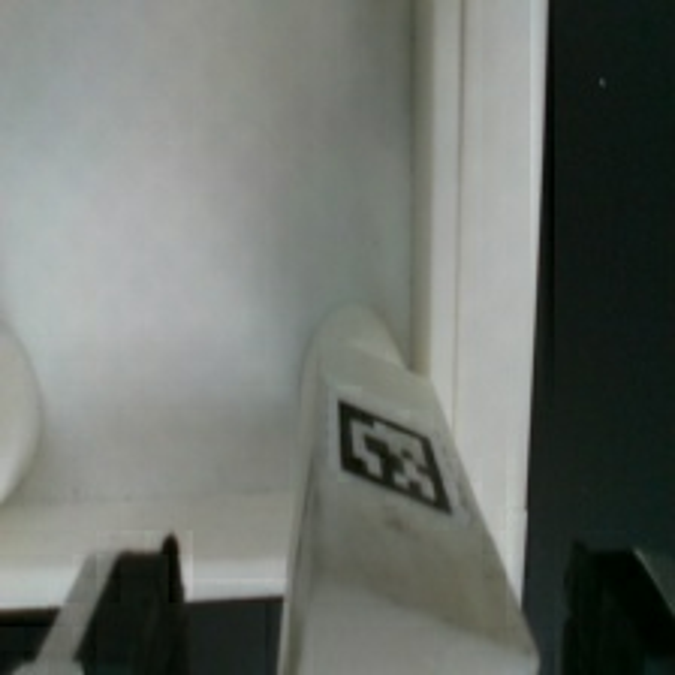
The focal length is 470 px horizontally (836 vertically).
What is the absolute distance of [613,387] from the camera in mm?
157

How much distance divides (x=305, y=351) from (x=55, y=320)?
75 mm

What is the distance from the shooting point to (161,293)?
0.469 feet

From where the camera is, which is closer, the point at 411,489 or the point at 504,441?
the point at 411,489

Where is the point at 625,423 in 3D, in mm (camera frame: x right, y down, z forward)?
(94, 17, 160)

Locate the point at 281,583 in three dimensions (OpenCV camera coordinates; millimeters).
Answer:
(-16, 38, 129)

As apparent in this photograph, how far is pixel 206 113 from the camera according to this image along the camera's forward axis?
0.137 meters

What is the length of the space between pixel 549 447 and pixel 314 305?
0.273 feet

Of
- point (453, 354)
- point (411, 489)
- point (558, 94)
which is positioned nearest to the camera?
point (411, 489)

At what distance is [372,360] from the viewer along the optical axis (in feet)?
0.391

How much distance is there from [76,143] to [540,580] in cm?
16.8

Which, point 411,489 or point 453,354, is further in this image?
point 453,354

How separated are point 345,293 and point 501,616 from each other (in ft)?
0.287

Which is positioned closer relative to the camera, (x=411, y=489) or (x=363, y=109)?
(x=411, y=489)

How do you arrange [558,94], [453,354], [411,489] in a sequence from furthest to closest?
[558,94] → [453,354] → [411,489]

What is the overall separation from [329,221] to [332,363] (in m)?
0.039

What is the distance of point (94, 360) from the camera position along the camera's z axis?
0.475 feet

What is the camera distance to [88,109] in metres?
0.135

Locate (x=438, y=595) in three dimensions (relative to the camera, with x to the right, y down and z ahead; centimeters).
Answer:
(1.3, 2.0, 6.4)

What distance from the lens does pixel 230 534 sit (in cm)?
13.7

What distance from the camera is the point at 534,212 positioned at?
0.118 m

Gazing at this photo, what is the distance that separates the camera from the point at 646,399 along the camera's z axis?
0.521 ft

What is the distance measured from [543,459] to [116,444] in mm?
138
